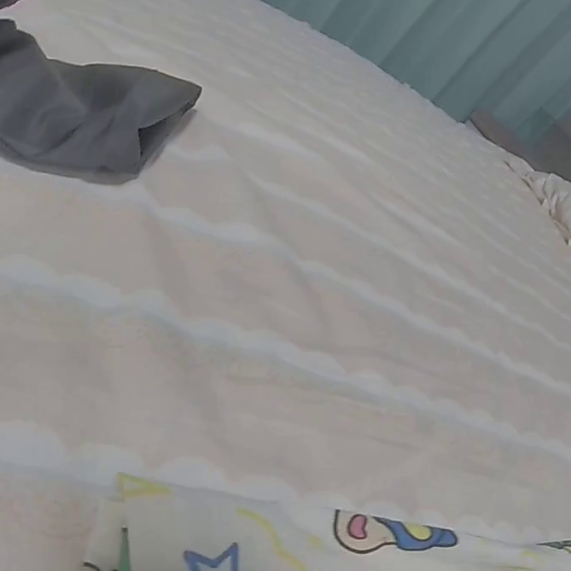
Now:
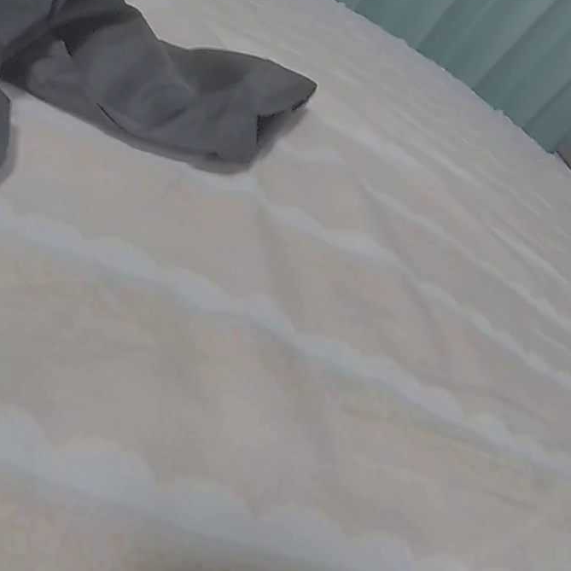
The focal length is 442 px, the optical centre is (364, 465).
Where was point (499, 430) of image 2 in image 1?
[380, 384]
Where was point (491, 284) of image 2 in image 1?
[377, 255]
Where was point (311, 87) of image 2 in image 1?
[196, 91]
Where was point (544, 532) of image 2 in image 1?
[429, 468]
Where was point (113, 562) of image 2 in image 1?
[39, 513]
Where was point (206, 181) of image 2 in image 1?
[99, 193]
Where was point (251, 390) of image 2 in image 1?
[144, 369]
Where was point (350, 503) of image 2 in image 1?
[234, 452]
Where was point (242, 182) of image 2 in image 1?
[132, 189]
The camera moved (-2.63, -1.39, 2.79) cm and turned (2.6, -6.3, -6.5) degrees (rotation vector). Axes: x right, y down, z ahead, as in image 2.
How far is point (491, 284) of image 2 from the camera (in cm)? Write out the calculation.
In image 1: (377, 255)
Lens distortion: too large to triangulate
Depth: about 28.1 cm
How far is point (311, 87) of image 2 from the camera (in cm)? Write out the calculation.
In image 1: (196, 91)
Lens distortion: too large to triangulate
Depth: about 23.2 cm
